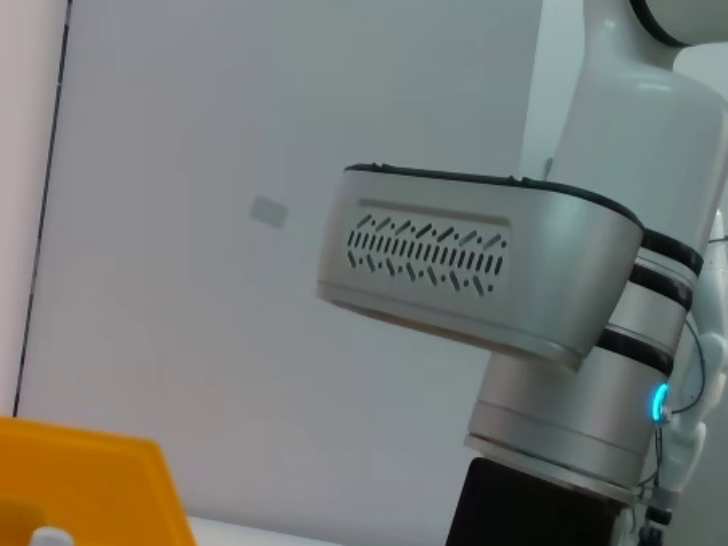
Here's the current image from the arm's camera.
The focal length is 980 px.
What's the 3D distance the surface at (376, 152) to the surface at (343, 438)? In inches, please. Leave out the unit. 9.5
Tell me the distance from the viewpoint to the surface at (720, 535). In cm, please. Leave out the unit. 269.6
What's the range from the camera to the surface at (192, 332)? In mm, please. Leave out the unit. 836
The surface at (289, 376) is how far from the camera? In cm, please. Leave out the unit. 82.6
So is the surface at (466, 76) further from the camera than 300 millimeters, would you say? Yes
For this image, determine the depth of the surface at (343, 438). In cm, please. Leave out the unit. 82.1
